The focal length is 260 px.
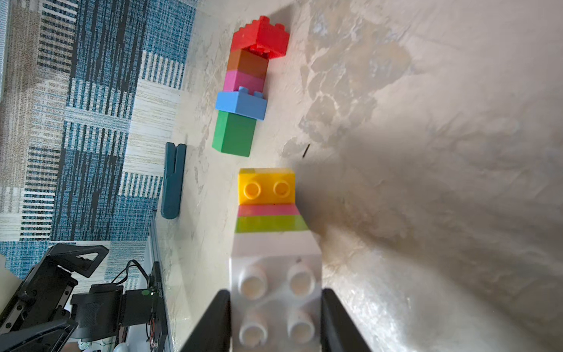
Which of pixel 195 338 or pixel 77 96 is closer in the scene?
pixel 195 338

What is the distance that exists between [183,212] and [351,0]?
42.3 cm

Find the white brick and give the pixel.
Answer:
(275, 311)

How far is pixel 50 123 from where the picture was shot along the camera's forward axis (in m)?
0.62

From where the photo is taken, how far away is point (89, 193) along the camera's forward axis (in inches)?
28.15

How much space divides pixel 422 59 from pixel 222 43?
0.35m

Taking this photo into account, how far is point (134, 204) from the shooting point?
0.78 m

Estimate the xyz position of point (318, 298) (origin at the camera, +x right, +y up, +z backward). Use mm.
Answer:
(13, -39, -91)

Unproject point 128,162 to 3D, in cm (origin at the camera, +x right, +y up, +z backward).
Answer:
(-44.4, 3.8, -73.4)

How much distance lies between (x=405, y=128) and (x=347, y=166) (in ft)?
0.13

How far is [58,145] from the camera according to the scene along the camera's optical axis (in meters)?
0.64

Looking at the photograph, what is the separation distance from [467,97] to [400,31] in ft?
0.17

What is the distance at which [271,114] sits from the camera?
0.804ft

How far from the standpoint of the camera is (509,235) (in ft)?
0.31

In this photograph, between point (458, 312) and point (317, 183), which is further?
point (317, 183)

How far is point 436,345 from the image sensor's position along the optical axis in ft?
0.36

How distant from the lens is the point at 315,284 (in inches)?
3.50

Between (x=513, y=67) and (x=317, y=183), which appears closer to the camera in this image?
(x=513, y=67)
